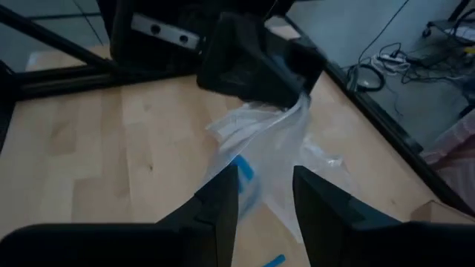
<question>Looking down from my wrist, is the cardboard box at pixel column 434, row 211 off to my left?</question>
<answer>no</answer>
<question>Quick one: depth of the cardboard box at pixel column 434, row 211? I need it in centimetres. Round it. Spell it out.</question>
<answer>thirty-six centimetres</answer>
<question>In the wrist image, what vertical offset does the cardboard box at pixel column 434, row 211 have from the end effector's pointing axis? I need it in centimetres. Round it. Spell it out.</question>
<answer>down: eighteen centimetres</answer>
